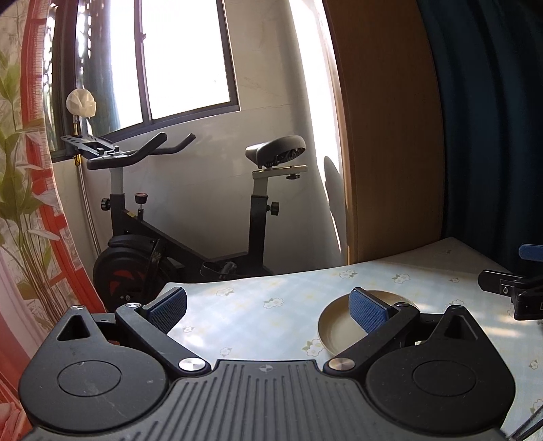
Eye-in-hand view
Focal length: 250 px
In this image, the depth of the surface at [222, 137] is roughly 111.0cm.
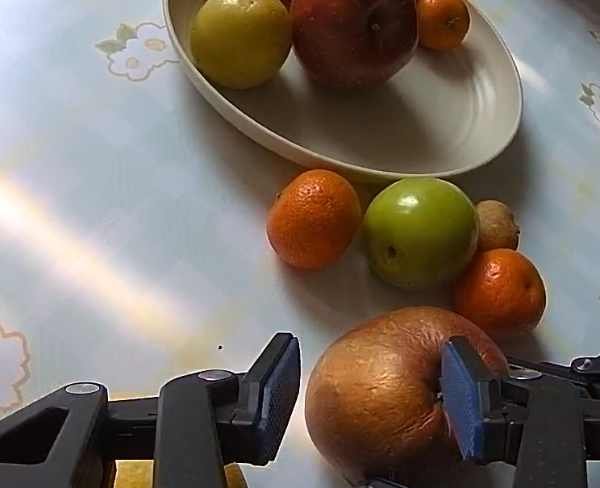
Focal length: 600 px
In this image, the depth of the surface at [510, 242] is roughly 25.4cm.
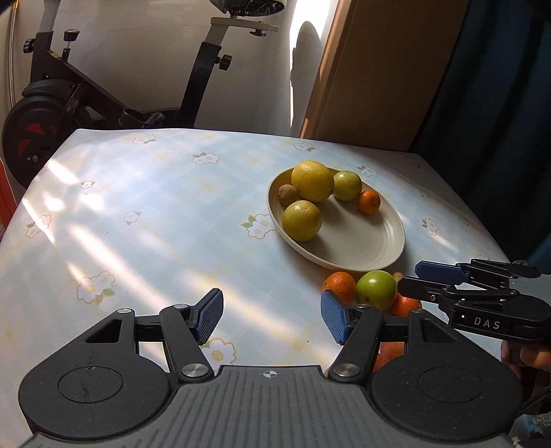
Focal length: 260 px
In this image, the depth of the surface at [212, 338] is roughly 21.2cm.
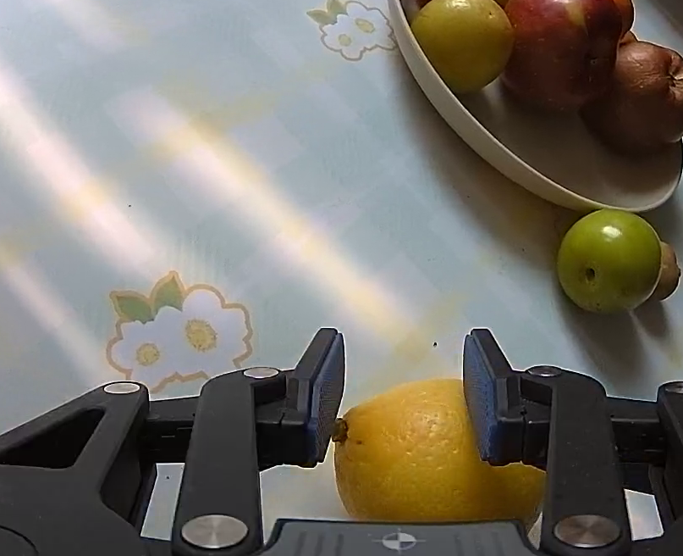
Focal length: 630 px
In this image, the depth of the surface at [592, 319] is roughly 27.0cm.
